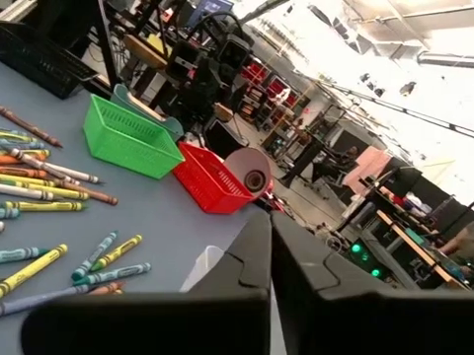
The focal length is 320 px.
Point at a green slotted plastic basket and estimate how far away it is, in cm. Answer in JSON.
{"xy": [130, 142], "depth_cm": 49.1}
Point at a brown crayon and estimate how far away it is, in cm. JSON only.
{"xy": [3, 111], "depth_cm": 39.4}
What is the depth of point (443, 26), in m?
3.31
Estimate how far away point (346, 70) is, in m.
3.96
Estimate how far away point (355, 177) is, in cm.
368.0
